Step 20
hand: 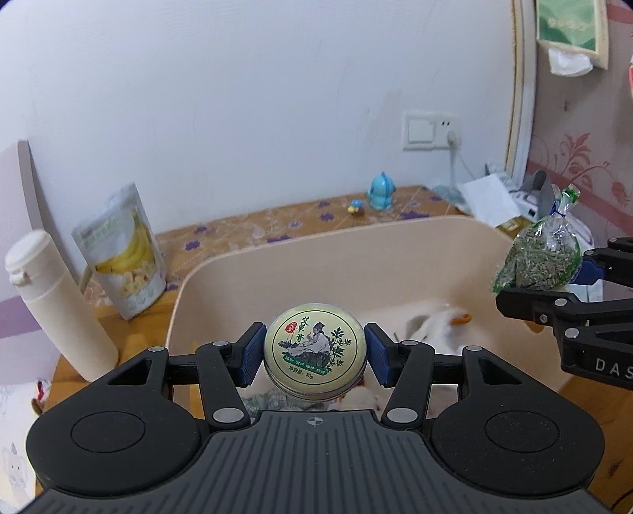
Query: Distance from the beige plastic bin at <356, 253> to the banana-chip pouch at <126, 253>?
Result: 29.2 cm
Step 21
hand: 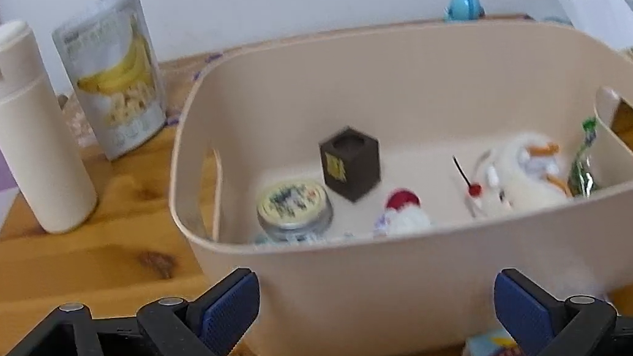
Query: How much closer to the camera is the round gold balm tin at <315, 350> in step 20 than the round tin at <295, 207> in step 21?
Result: 19.6 cm
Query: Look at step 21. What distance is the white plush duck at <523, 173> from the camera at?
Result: 29.4 cm
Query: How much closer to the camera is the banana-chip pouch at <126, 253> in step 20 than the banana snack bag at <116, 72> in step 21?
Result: 6.6 cm
